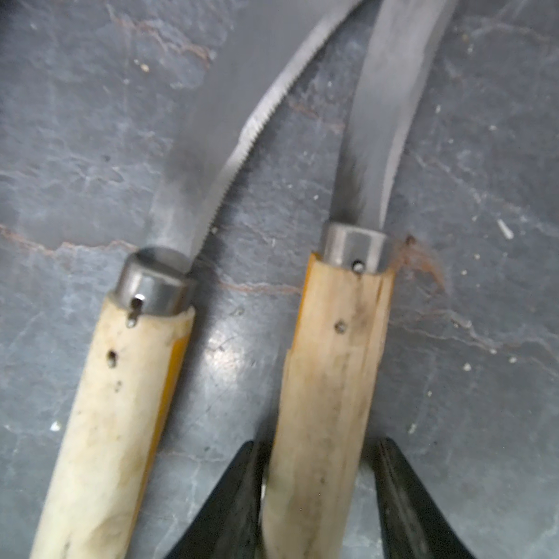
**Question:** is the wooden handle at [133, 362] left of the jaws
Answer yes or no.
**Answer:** yes

